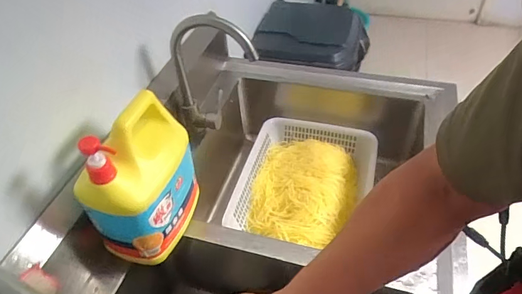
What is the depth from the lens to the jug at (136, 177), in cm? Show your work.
Edges: (143, 89), (143, 264)
Actual size across the line of sight ≈ 30.1 cm
Size in the image = 264 − 89 = 175 px
Focal length ≈ 390 px
Distance from the camera = focal length × actual size ÷ size in the image = 390 × 30.1 ÷ 175 = 67.1 cm
